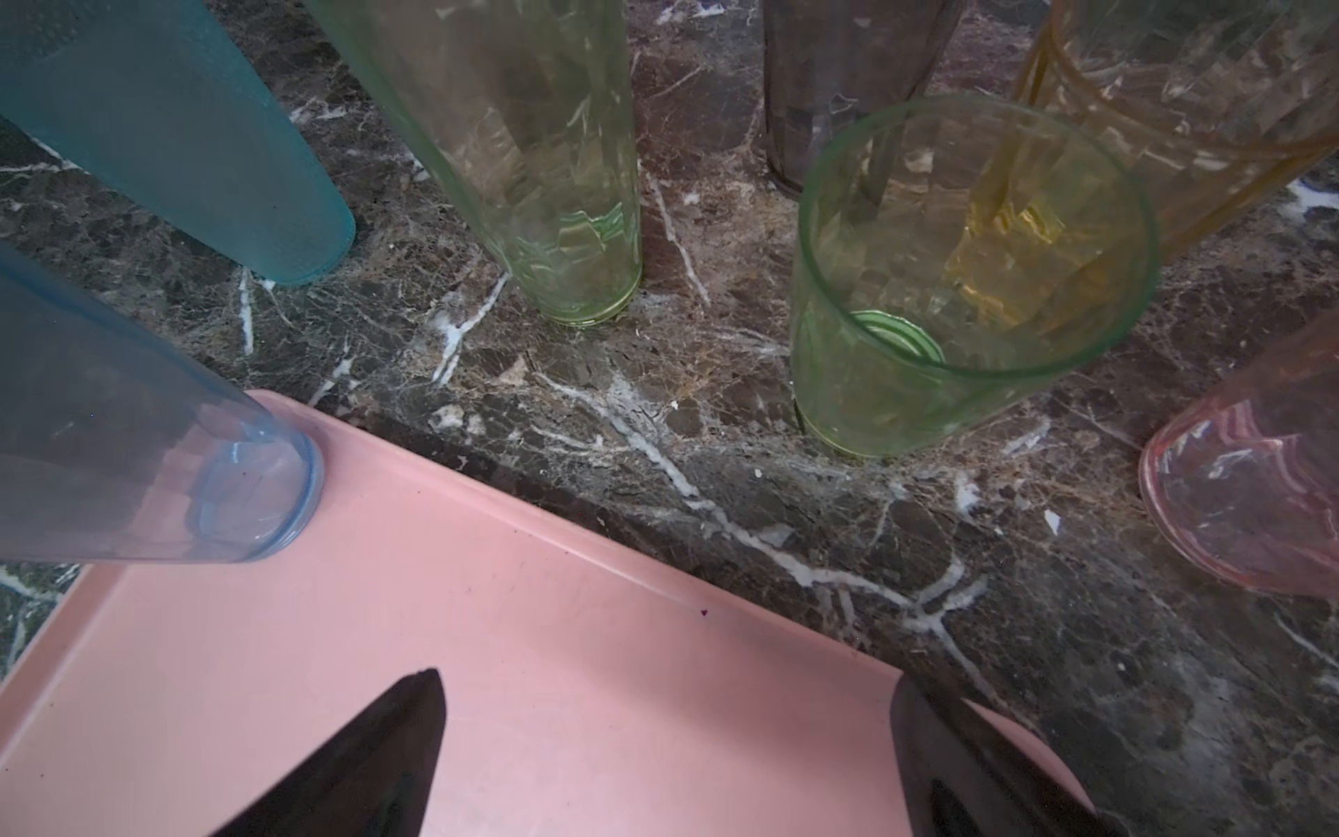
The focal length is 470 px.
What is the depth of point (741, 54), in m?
0.28
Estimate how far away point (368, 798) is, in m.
0.07
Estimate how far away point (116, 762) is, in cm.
18.4
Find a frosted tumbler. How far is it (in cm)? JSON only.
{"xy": [127, 79], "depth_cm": 16.4}
